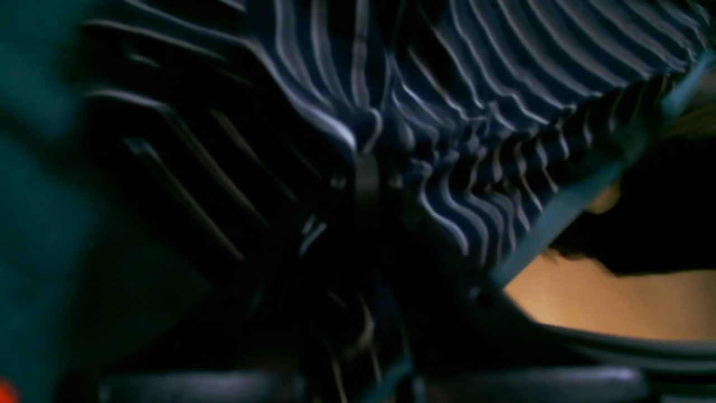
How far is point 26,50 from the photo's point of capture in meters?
0.162
